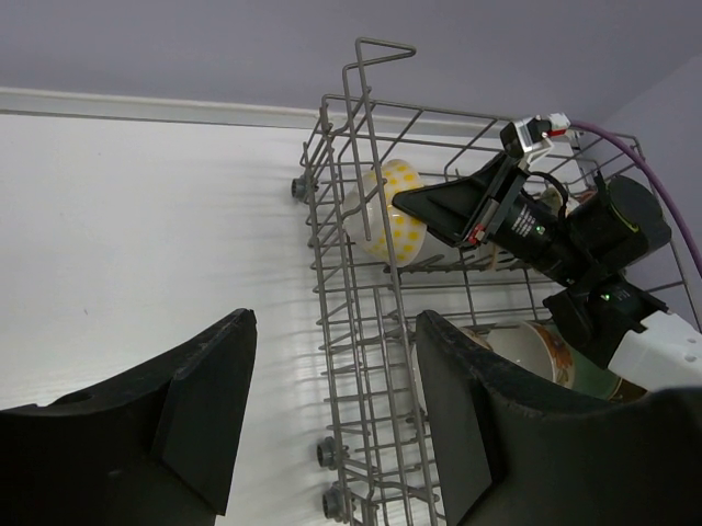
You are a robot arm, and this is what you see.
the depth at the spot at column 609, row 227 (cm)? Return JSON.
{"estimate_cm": 37.2}

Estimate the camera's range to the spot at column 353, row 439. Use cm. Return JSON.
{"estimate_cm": 49.8}

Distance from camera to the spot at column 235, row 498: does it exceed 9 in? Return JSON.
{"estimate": true}

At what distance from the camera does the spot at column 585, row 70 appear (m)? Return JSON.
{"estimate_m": 0.659}

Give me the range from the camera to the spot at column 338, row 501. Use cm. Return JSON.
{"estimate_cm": 46.0}

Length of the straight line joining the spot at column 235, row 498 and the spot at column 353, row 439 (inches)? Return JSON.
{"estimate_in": 5.5}

